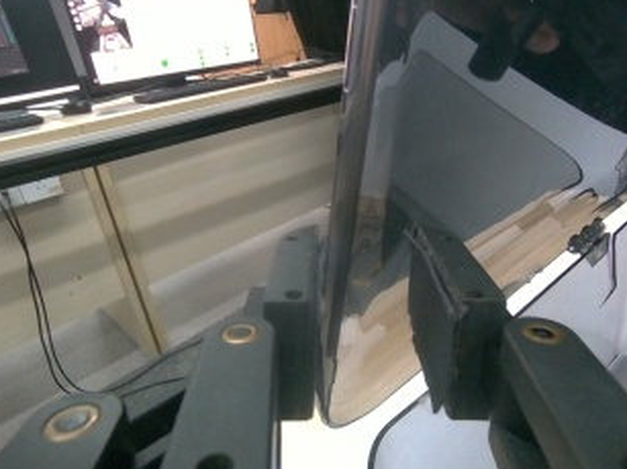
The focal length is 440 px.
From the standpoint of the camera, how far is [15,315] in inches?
43.17

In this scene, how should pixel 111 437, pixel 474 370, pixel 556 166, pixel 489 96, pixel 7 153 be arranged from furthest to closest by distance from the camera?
pixel 7 153, pixel 556 166, pixel 489 96, pixel 474 370, pixel 111 437

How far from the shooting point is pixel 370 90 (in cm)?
8.4

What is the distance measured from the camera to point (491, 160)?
5.03 inches

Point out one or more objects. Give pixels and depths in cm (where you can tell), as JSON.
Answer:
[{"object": "lid", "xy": [462, 164], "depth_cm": 11.6}, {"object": "hinge", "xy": [591, 237]}]

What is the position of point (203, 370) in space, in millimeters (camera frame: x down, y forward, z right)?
(19, 62, -15)

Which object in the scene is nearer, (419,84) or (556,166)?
(419,84)

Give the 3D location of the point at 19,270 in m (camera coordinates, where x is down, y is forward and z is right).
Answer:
(0.086, 1.070, -0.707)

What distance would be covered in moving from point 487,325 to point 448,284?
0.033 feet

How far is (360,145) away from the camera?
0.09 metres

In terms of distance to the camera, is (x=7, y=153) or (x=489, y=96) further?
(x=7, y=153)

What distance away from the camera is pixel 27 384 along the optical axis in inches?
53.42

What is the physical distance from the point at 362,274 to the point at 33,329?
128.3cm

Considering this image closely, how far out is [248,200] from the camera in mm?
1472

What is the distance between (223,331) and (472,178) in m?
0.09

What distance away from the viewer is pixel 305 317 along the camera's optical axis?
7.8cm

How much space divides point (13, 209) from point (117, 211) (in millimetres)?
244

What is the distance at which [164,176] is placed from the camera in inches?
50.16
